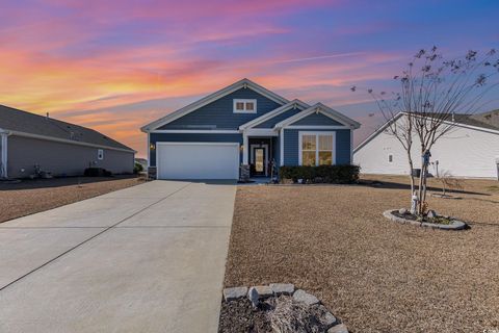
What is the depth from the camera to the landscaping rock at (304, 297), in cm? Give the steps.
Opposite edges: (293, 293), (319, 302)
Physical size parallel to the image plane ≈ 28.2 cm
Size in pixels = √((319 - 293)² + (302 - 293)²) = 28 px
Focal length ≈ 300 px
Distance = focal length · physical size / size in pixels = 300 · 28.2 / 28 = 302.1 cm
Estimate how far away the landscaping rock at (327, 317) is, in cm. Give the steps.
Opposite edges: (317, 307), (334, 324)
Physical size parallel to the image plane ≈ 21.6 cm
Size in pixels = √((334 - 317)² + (324 - 307)²) = 24 px
Distance = focal length · physical size / size in pixels = 300 · 21.6 / 24 = 270.0 cm
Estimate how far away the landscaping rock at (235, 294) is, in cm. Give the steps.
Opposite edges: (222, 294), (247, 291)
Physical size parallel to the image plane ≈ 26.6 cm
Size in pixels = √((247 - 222)² + (294 - 291)²) = 25 px
Distance = focal length · physical size / size in pixels = 300 · 26.6 / 25 = 319.2 cm
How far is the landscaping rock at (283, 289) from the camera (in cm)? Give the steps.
Opposite edges: (270, 288), (295, 288)
Physical size parallel to the image plane ≈ 26.8 cm
Size in pixels = 295 - 270 = 25 px
Distance = focal length · physical size / size in pixels = 300 · 26.8 / 25 = 321.6 cm
